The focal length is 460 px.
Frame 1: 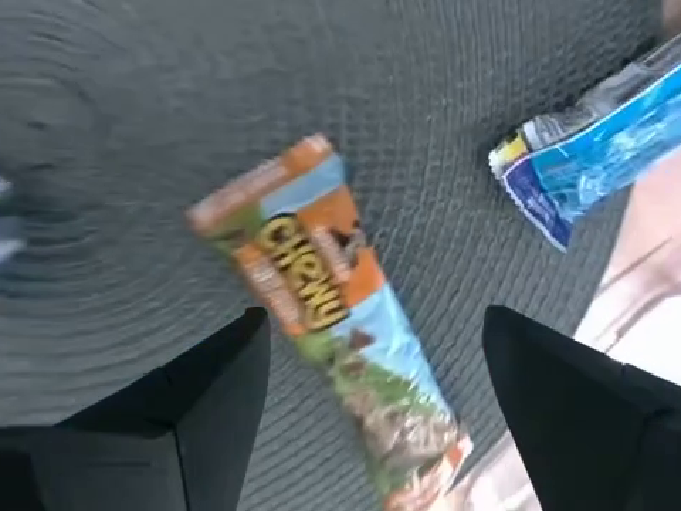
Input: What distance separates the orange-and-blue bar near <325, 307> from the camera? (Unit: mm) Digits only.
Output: 128
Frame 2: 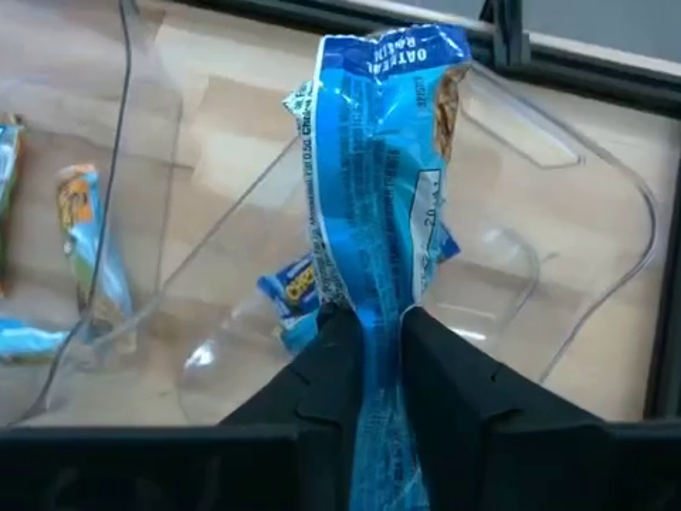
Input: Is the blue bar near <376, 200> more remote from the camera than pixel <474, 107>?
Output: no
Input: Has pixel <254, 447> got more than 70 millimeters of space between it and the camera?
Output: no
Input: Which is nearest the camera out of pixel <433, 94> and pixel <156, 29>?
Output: pixel <433, 94>
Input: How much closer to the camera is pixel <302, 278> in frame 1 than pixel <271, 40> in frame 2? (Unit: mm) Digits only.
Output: 225
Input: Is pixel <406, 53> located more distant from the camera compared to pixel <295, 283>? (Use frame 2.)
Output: no
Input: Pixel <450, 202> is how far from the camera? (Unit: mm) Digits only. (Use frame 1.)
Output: 149
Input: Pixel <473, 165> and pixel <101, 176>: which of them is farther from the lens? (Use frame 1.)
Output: pixel <473, 165>
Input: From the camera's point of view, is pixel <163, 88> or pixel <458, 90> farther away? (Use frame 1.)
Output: pixel <458, 90>
